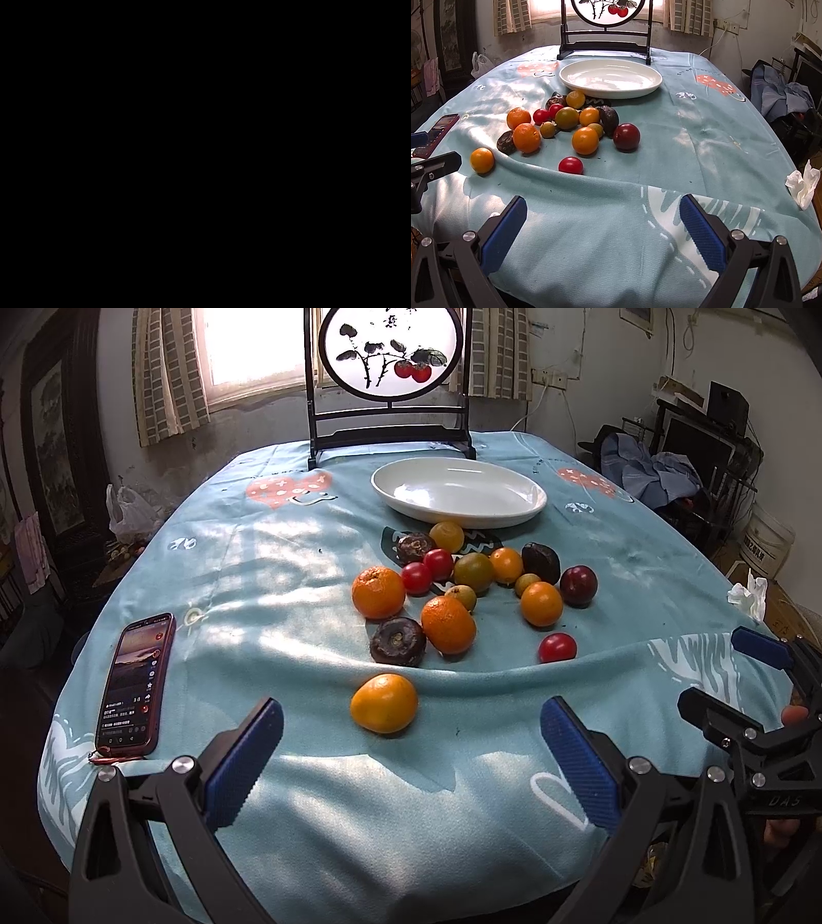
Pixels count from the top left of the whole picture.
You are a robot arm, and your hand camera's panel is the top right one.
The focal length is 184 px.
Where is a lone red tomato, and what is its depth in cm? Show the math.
Position in the image: (571, 165)
Opposite edges: (559, 162), (583, 167)
Size in pixels = sqrt((583 - 559)^2 + (167 - 162)^2) = 25 px
Actual size: about 3.1 cm
Depth = focal length * actual size / size in pixels = 184 * 3.1 / 25 = 22.8 cm
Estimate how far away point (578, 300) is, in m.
0.110
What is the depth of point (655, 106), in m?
0.367
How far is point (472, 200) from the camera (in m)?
0.175
